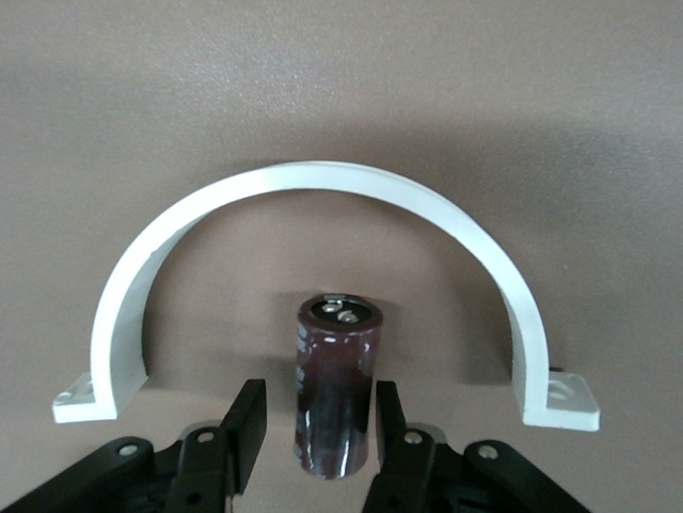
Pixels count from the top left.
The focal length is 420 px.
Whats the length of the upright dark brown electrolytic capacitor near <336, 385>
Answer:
Probably 7 centimeters.
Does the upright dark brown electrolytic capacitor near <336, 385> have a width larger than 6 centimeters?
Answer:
nope
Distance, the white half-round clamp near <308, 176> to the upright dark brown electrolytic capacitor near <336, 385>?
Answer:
7 centimeters
